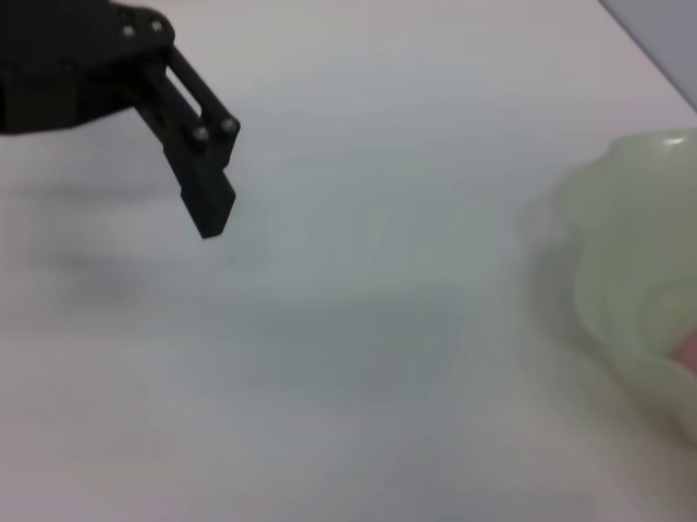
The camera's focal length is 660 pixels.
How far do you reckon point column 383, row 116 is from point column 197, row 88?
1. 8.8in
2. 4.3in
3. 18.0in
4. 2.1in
1.
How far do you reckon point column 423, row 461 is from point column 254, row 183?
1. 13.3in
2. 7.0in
2.
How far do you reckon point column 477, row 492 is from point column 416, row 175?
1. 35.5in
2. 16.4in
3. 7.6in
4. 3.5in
3.
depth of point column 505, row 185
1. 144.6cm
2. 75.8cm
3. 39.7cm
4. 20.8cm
3.
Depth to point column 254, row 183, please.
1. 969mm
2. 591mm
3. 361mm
3.
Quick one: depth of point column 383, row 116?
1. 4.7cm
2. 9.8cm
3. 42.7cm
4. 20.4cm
3.
